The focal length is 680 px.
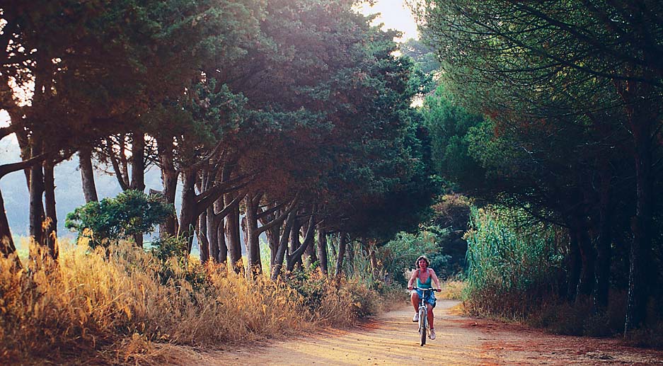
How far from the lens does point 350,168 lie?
19.2 m

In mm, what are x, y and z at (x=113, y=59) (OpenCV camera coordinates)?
(-2815, -1590, 8828)

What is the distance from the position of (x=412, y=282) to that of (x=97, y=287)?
722cm

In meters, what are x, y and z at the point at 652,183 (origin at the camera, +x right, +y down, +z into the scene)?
(7.27, 0.02, 15.46)

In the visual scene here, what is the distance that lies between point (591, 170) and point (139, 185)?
11.7 m

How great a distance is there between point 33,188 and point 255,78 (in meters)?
5.83

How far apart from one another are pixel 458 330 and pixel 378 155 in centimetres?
546

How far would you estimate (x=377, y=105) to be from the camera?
715 inches

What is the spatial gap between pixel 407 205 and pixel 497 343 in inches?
551

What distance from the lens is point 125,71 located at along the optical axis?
29.8ft

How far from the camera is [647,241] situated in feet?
47.9

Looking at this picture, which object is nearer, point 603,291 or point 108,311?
point 108,311

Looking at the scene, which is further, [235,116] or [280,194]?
[280,194]

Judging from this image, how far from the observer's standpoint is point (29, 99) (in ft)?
29.9

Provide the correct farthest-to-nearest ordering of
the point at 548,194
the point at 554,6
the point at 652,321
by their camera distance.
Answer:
the point at 548,194 > the point at 652,321 > the point at 554,6

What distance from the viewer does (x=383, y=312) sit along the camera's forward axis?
1166 inches

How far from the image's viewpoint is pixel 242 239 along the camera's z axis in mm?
71500

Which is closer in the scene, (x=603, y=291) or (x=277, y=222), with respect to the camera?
(x=603, y=291)

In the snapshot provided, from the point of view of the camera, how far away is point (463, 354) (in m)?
12.1

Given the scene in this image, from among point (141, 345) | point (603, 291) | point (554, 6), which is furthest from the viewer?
point (603, 291)

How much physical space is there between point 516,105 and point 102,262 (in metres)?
10.9

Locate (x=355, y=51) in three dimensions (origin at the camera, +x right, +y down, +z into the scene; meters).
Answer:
(0.61, -3.34, 17.33)

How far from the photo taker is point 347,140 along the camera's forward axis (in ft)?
58.9
